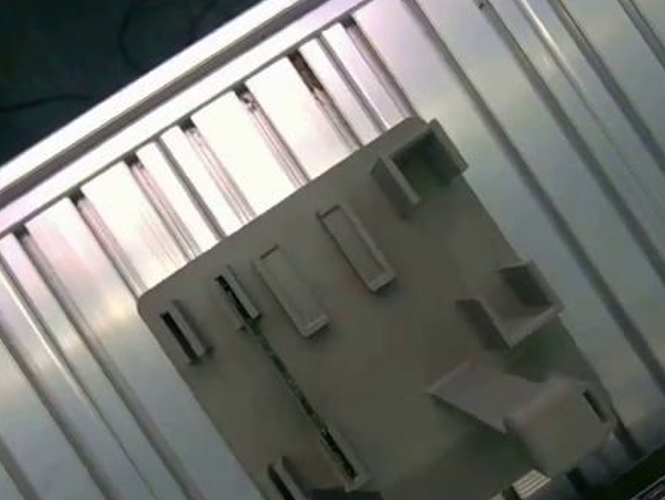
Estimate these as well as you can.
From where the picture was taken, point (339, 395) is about 0.352 m away.
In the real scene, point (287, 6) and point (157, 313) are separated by 0.204 m, point to point.
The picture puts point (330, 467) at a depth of 0.347 m.
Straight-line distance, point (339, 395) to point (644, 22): 0.307 m.
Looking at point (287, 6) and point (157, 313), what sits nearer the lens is point (157, 313).
